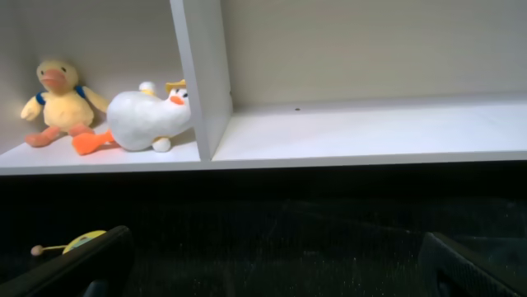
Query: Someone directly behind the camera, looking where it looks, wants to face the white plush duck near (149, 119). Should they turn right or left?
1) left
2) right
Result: 1)
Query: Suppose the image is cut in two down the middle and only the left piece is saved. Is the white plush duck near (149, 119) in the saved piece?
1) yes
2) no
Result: 1)
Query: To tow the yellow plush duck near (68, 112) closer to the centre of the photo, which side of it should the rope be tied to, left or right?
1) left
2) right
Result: 2)
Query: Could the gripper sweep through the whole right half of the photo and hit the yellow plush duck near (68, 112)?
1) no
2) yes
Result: 1)
